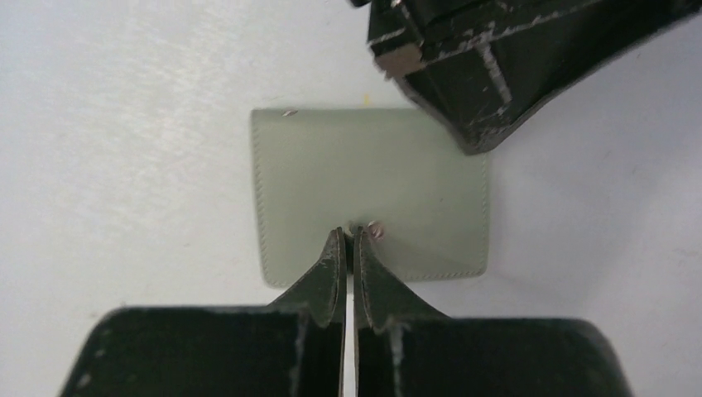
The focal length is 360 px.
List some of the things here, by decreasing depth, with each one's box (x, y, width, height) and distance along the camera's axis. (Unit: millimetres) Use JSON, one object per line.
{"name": "small shiny metal piece", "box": [368, 221, 17, 21], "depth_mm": 166}
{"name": "gray-green square mat", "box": [252, 109, 237, 177], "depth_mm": 162}

